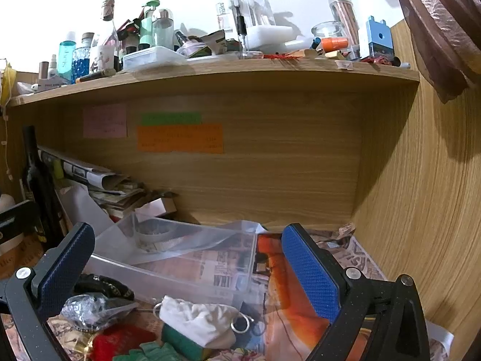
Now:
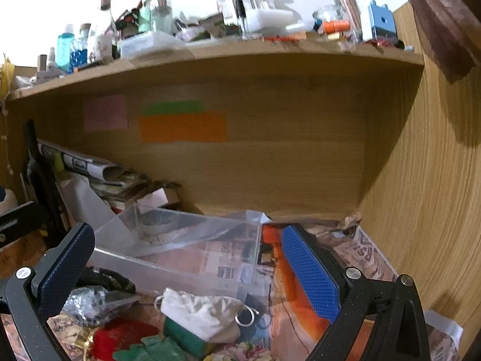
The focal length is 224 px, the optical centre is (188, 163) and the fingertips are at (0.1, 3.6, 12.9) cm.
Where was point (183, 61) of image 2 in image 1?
[184, 76]
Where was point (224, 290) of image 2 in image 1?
[219, 298]
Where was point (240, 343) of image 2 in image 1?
[236, 349]
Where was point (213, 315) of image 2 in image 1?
[209, 322]
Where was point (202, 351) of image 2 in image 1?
[199, 356]
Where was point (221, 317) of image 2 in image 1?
[217, 324]
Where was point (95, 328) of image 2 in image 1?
[94, 333]
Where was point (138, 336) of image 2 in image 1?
[136, 342]
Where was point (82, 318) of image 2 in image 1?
[82, 323]
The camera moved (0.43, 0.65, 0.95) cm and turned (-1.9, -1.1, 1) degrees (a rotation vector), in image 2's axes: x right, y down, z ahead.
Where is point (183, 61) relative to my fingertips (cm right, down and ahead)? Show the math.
Match in image 1: (184, 76)
Lens distortion: small
Without the rotation = (184, 76) rotated by (1.9, 1.1, -1) degrees = (187, 67)
Disparity in y = 67 - 61 = 6 px, too small to triangulate
Depth by eye ~ 25.1 cm
Right of the camera ~ -0.6 cm
Down from the camera ~ -12.4 cm
Offset = (right, down, depth) - fingertips = (-0.6, -12.4, 25.1) - (0.1, 3.6, 12.9) = (-0.7, -16.0, 12.2) cm
Between the fingers? no
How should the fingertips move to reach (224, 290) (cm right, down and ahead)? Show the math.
Match in image 1: (219, 298)
Lens distortion: too large to triangulate
Depth by eye ~ 24.0 cm
Right of the camera ~ 4.4 cm
Down from the camera ~ 15.5 cm
Offset = (right, down, depth) - fingertips = (4.4, 15.5, 24.0) - (0.1, 3.6, 12.9) = (4.3, 11.9, 11.1) cm
Between the fingers? no
